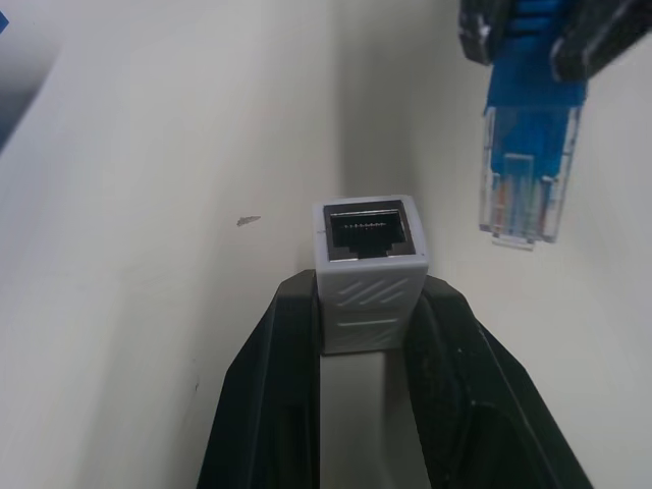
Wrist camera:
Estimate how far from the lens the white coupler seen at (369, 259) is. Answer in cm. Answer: Approx. 7.4 centimetres
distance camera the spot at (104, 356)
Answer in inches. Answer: Approx. 3.9 inches
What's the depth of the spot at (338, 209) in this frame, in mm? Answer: Approx. 82 millimetres
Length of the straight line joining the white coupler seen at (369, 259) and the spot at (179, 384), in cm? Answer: Approx. 5.5 centimetres
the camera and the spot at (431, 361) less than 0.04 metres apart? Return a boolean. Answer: False
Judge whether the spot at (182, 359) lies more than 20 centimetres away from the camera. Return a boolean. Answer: False
